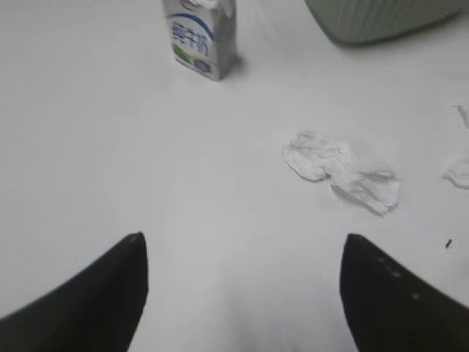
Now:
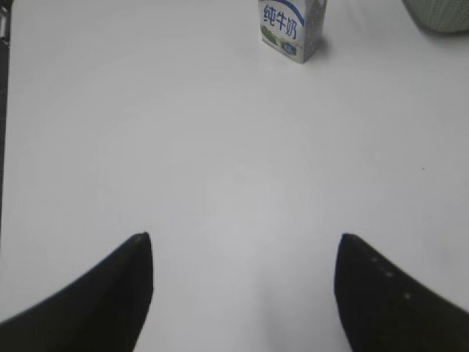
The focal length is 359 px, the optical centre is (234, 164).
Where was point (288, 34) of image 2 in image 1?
[200, 51]
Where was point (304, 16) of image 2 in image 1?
[213, 31]
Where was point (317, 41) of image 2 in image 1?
[232, 57]
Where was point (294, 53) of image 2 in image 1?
[208, 70]
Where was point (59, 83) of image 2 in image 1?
out of view
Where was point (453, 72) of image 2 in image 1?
[366, 82]
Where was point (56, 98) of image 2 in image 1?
out of view
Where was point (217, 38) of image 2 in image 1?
[123, 58]
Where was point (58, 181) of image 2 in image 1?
out of view
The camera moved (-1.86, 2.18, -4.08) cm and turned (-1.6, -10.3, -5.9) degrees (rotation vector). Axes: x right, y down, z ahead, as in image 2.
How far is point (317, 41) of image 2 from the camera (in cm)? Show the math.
In image 1: (232, 57)
Lens distortion: small
Corrected for the turn = (232, 57) rotated by (1.6, 10.3, 5.9) degrees = (309, 48)
Parallax in x = 309 - 317 = -8 px, too small to triangulate
Depth ~ 49.4 cm
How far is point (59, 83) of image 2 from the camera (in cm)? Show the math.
In image 1: out of view, so can't triangulate
Depth ~ 56.0 cm
